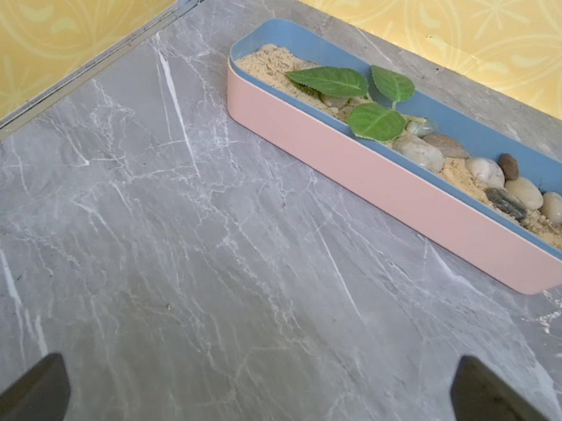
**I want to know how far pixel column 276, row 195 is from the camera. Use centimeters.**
Roughly 26.7 cm

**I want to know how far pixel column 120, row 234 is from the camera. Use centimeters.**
Roughly 21.9 cm

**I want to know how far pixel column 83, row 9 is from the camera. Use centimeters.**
Roughly 31.1 cm

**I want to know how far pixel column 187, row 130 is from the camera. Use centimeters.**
Roughly 27.9 cm

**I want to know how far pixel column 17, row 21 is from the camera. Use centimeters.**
Roughly 25.8 cm

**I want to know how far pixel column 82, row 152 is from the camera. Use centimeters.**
Roughly 24.2 cm

